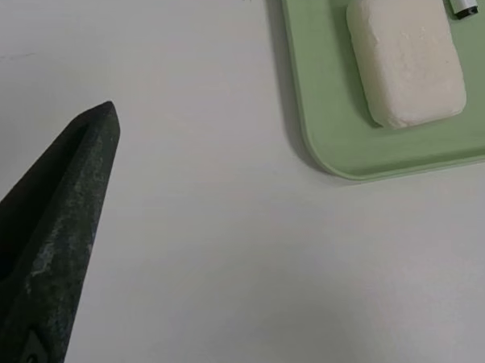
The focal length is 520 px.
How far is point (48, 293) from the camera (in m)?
0.084
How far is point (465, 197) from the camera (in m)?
0.347
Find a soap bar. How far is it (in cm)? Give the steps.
Position in the image: (412, 76)
Edges: (358, 66), (453, 43)
Size in the image = √((453 - 358)² + (66 - 43)²) = 98 px
Physical size ≈ 6.2 cm
Distance from the camera = focal length × physical size / size in the image = 520 × 6.2 / 98 = 32.9 cm
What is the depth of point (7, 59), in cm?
27.1
